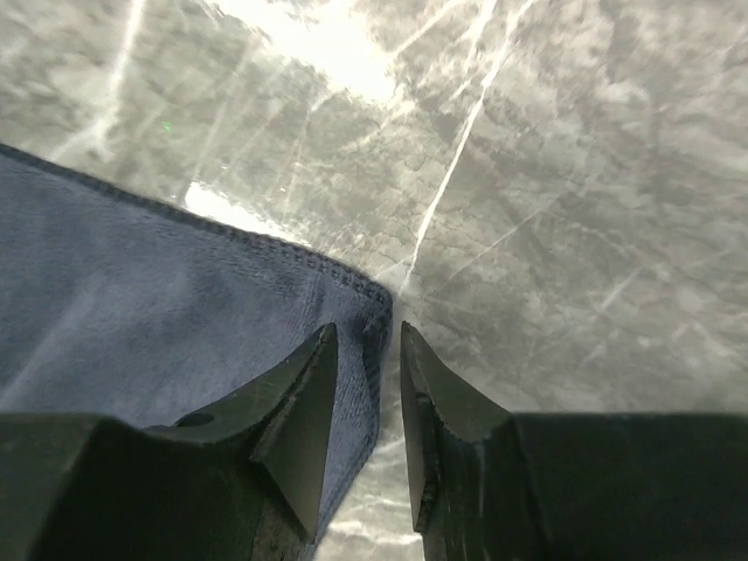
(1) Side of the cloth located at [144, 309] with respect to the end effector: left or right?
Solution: left
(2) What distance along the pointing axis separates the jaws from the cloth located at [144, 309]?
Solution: roughly 16 millimeters
